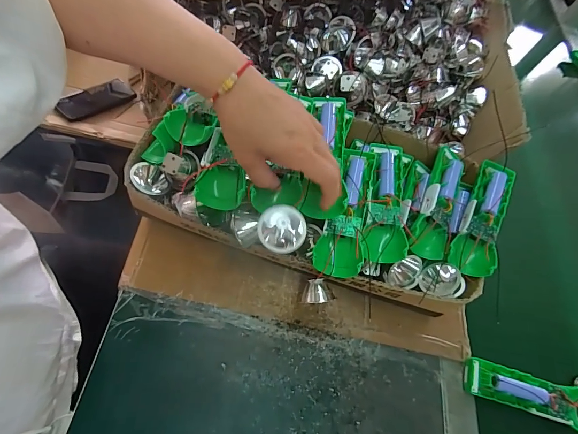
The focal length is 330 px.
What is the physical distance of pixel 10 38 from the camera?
0.216 m

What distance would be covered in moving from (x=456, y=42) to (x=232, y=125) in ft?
1.387

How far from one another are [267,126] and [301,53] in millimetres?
286

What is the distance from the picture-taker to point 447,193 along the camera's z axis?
0.417 meters

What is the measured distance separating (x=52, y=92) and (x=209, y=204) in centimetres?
15.7

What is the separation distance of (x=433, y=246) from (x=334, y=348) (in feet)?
0.550

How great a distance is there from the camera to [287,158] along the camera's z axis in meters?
0.278

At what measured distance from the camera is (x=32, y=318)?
0.751ft

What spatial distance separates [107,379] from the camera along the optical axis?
1.046 feet

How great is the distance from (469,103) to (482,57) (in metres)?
0.074

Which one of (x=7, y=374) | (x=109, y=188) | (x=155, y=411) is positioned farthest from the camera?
(x=109, y=188)

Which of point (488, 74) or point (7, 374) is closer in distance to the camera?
point (7, 374)

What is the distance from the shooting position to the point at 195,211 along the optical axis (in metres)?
0.343

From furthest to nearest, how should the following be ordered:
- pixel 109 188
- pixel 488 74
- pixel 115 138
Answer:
pixel 109 188
pixel 115 138
pixel 488 74

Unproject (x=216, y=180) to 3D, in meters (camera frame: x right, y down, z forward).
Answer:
(-0.076, -0.037, 0.343)

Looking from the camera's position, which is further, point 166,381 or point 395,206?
point 395,206

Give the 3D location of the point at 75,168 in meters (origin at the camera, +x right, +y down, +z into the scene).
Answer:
(-0.543, -0.122, 0.819)

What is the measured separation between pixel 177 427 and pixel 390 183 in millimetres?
349

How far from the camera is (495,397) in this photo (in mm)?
383

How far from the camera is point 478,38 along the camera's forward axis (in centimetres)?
55.1

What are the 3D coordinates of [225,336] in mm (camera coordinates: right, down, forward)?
(-74, 138, 373)

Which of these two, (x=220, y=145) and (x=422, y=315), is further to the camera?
(x=422, y=315)

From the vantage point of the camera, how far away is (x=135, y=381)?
0.327m
